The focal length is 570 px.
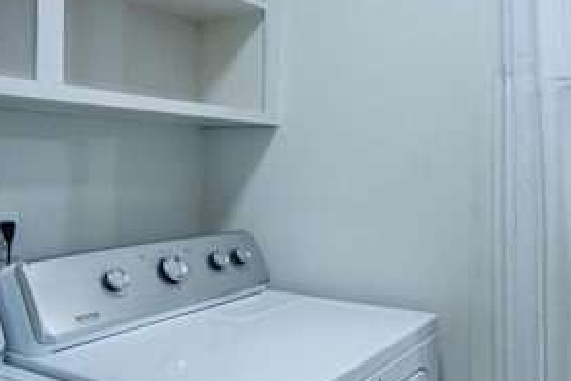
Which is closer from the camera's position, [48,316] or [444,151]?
[48,316]

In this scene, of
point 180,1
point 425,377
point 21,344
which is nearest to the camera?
point 21,344

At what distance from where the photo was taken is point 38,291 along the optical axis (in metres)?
1.27

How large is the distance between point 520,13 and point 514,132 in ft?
1.03

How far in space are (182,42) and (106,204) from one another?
0.62 meters

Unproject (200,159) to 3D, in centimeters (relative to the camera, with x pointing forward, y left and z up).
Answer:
(204, 29, 11)

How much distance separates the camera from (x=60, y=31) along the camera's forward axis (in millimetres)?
1175

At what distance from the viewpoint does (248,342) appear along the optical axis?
1.31m

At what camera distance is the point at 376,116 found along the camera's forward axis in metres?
1.67

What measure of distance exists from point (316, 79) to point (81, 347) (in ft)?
3.27

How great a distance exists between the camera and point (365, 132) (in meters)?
1.69

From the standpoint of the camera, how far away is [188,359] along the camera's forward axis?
1207 mm

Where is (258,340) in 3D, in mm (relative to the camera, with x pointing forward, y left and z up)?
(1323, 56, -336)

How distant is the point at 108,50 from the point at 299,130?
620 mm

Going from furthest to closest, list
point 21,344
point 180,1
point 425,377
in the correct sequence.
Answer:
point 180,1, point 425,377, point 21,344

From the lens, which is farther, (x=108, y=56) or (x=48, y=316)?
(x=108, y=56)

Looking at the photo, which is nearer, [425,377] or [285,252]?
[425,377]

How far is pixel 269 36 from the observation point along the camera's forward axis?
1.81 meters

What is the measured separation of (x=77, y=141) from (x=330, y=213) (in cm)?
76

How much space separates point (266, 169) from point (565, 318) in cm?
98

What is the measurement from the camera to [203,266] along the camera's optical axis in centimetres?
164

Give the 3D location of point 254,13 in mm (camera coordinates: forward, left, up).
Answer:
(1832, 95, 576)

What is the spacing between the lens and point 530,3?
1.45m
